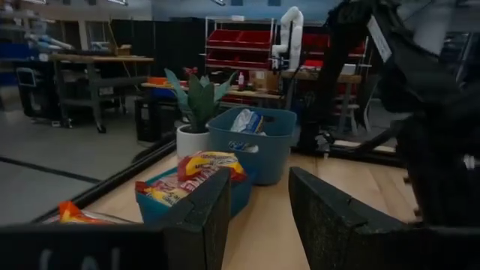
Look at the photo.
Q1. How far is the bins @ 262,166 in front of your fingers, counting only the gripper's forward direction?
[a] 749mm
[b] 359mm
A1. [b] 359mm

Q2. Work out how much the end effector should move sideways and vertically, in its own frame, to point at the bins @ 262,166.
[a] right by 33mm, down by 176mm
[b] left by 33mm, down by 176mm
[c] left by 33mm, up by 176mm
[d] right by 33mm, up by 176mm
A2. [a] right by 33mm, down by 176mm

